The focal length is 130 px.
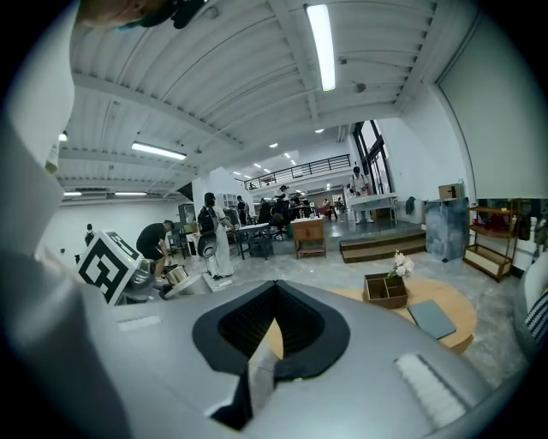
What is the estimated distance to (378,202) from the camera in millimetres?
2548

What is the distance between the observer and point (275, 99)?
5.436 feet

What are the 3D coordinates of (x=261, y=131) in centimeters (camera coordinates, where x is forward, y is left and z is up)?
(251.1, 30.0, 187.7)

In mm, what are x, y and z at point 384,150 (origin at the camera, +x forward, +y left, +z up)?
(3036, -3397, 2089)

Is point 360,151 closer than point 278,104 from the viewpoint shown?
No

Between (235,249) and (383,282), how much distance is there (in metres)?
3.432

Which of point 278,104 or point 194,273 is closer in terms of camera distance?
point 278,104

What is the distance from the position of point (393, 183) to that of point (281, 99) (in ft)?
12.049

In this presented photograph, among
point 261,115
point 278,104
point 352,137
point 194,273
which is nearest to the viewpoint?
point 278,104

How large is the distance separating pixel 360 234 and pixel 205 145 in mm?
3778

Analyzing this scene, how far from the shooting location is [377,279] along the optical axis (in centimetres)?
50.4

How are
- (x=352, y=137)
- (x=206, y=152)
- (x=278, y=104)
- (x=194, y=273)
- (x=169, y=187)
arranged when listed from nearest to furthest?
(x=278, y=104) → (x=194, y=273) → (x=206, y=152) → (x=169, y=187) → (x=352, y=137)

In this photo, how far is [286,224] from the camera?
11.299ft

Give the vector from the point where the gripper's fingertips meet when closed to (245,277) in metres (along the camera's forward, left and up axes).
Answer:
(1.848, 0.477, -0.908)

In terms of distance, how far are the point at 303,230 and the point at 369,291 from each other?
5.842ft

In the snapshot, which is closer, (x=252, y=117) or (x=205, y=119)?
(x=205, y=119)

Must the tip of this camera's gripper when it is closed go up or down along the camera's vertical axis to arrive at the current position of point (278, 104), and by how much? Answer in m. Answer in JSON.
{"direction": "up", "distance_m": 1.808}

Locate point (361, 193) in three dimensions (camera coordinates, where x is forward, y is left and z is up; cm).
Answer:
(290.9, -219.4, 62.2)

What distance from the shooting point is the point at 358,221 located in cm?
315.8

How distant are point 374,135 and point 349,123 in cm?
241.8

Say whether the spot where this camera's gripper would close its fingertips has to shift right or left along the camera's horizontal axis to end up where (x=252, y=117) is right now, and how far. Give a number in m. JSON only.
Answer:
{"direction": "left", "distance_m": 0.422}

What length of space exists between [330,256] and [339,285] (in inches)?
35.39

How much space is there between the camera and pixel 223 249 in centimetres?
207.4

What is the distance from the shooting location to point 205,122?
71.91 inches

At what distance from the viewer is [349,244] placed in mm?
2044

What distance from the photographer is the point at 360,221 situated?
3.159 m

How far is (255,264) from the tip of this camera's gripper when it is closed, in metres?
2.531
